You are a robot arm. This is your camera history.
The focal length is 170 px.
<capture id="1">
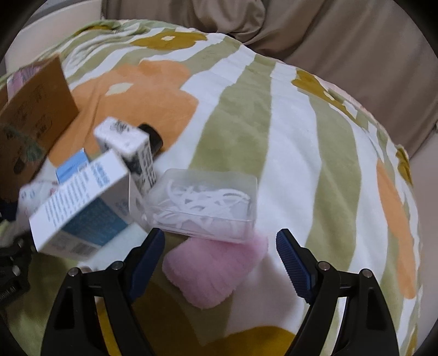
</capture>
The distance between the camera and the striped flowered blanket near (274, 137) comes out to one hundred seventy-eight millimetres.
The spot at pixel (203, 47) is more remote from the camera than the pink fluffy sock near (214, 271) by two hundred sixty-seven millimetres.
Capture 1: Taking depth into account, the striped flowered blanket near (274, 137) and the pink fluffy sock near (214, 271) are one hundred forty-nine millimetres apart.
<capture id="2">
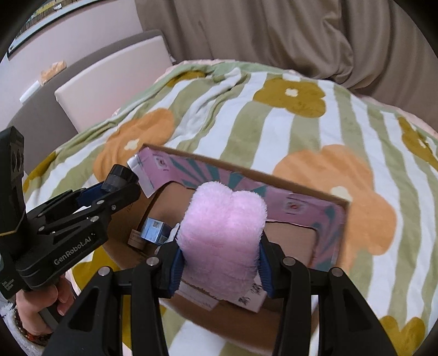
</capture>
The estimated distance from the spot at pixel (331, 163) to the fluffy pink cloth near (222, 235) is three hundred twelve millimetres.
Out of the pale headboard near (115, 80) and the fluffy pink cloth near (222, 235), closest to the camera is the fluffy pink cloth.
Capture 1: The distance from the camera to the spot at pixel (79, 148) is one hundred forty millimetres.
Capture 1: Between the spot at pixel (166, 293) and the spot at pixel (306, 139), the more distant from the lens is the spot at pixel (306, 139).
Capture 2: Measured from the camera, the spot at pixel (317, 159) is three hundred five millimetres away.
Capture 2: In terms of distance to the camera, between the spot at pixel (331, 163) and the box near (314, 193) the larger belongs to the spot at pixel (331, 163).
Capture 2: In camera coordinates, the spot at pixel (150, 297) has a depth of fifty-three millimetres.
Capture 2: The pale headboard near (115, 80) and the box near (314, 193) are eight hundred eighty-one millimetres apart.
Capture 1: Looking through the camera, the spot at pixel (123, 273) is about sixty-three millimetres away.
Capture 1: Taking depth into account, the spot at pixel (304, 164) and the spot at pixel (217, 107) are one hundred twenty-three millimetres apart.
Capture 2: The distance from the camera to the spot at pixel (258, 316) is one hundred fifty-one millimetres.
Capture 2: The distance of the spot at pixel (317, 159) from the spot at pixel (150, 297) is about three hundred fifty-six millimetres.
